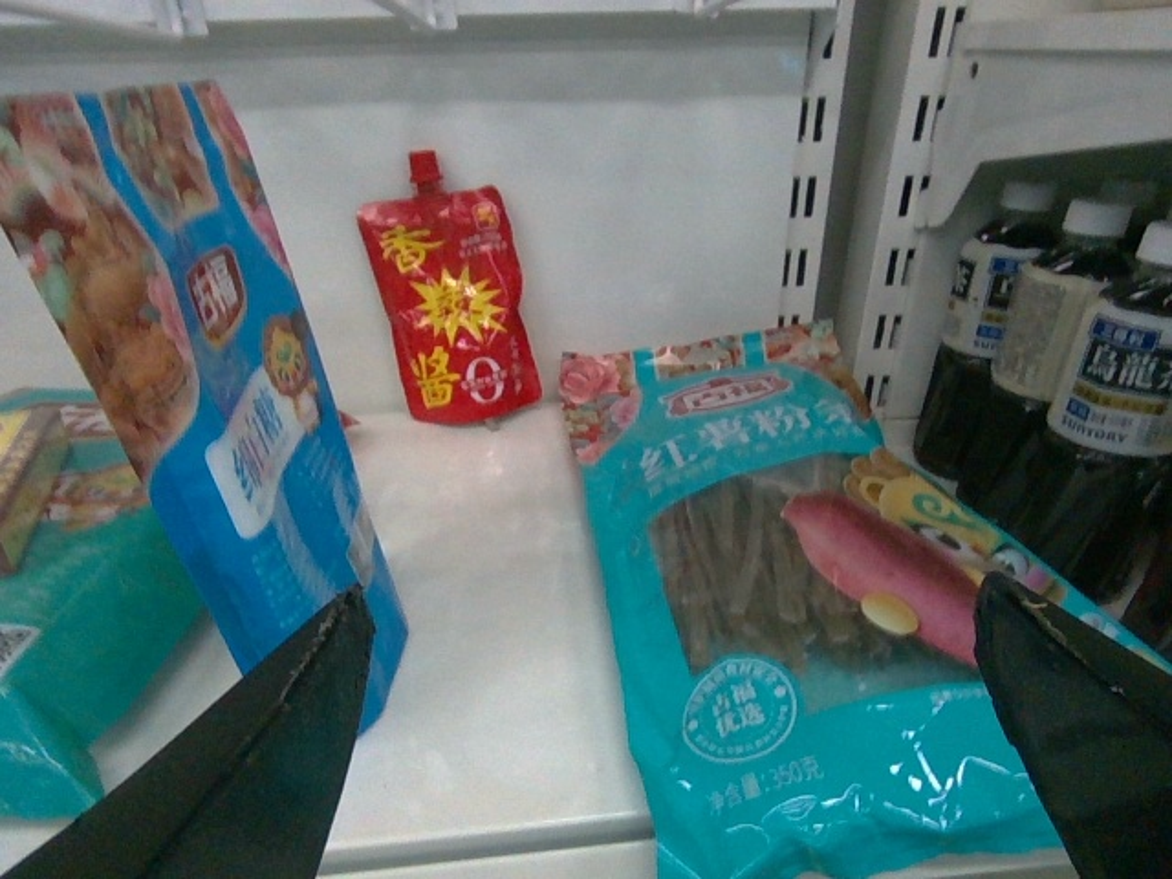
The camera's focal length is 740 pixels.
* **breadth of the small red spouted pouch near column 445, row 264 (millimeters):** 91
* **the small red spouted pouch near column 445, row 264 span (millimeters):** 175
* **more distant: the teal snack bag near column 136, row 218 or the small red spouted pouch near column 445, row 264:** small red spouted pouch
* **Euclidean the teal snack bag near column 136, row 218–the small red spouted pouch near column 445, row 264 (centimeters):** 29.5
